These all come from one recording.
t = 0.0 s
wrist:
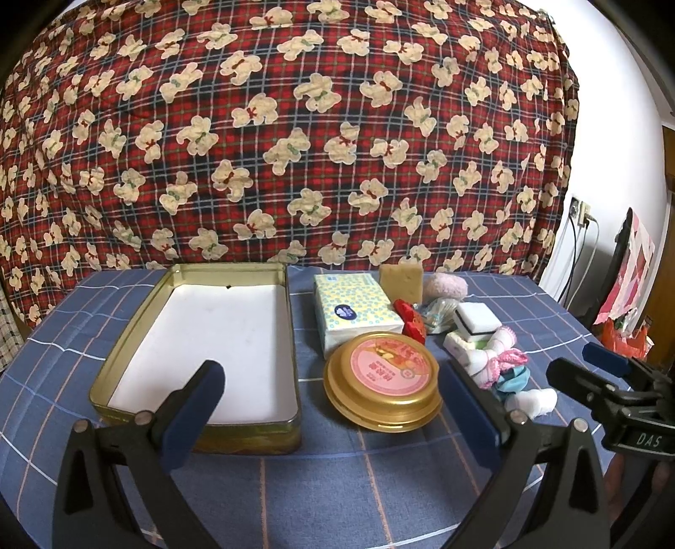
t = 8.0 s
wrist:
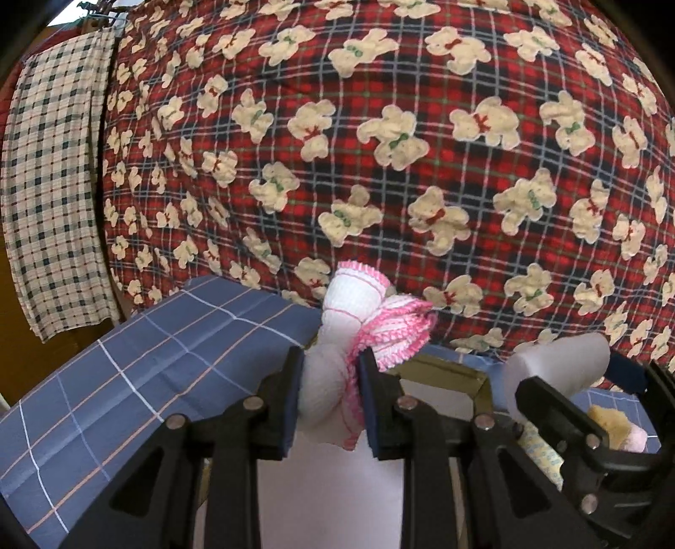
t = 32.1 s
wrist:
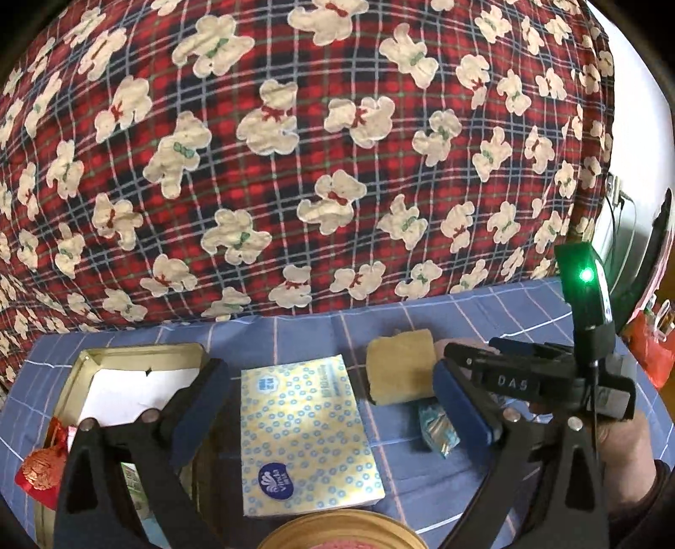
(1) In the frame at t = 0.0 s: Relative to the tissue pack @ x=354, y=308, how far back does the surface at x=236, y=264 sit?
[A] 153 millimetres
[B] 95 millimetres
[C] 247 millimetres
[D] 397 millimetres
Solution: B
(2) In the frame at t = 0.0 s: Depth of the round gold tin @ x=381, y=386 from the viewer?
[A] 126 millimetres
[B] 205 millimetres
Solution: B
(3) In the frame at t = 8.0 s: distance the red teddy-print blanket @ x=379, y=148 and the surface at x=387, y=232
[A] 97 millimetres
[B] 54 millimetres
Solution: A
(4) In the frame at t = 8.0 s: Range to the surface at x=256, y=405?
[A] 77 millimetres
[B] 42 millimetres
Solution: A
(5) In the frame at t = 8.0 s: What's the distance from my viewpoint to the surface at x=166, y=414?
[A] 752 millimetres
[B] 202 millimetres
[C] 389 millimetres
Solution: B
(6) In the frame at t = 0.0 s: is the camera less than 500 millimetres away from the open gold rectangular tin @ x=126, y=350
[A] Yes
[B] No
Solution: A
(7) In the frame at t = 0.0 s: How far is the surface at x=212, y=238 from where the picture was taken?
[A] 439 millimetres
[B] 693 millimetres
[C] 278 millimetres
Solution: A
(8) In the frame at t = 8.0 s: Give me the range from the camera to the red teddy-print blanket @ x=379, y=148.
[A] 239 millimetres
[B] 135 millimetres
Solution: A
